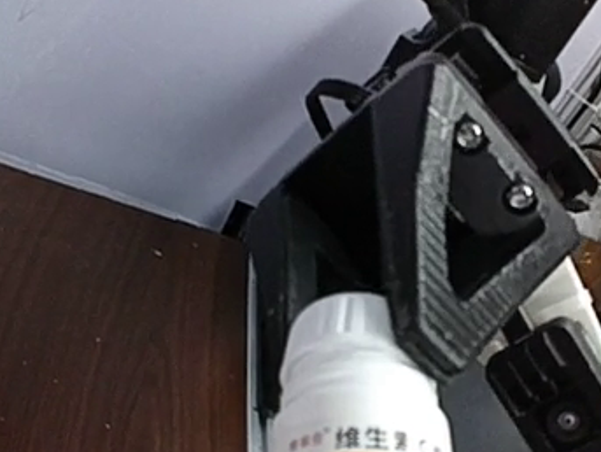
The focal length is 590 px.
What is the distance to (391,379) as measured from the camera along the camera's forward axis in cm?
9.2

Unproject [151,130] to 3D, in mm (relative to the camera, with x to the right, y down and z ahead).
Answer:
(-178, -114, 686)

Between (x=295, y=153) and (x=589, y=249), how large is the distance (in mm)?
455

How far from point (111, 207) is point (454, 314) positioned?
60.4 cm

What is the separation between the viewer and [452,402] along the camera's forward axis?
635 mm

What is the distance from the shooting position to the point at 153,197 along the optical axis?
73.4 centimetres

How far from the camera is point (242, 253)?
69.2 cm

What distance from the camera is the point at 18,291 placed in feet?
1.644

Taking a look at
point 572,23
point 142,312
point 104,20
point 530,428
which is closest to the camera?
point 530,428

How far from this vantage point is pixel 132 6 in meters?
0.600

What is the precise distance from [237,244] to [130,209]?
0.437 feet

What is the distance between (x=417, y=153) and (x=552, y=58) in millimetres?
138

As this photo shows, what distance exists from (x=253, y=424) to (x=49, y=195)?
13.29 inches

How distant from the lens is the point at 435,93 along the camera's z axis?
0.404ft

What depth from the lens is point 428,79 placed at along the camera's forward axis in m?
0.127

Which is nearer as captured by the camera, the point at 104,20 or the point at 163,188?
the point at 104,20

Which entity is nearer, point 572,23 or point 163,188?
point 572,23

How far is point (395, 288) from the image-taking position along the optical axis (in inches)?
4.06

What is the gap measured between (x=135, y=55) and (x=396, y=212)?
0.591 m

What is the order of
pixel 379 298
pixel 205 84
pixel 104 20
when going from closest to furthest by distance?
pixel 379 298 < pixel 104 20 < pixel 205 84

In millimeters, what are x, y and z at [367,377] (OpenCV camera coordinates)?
(10, 24, 92)

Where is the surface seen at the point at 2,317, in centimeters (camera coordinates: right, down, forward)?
(-26.2, 7.5, 47.0)

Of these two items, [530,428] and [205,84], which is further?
[205,84]
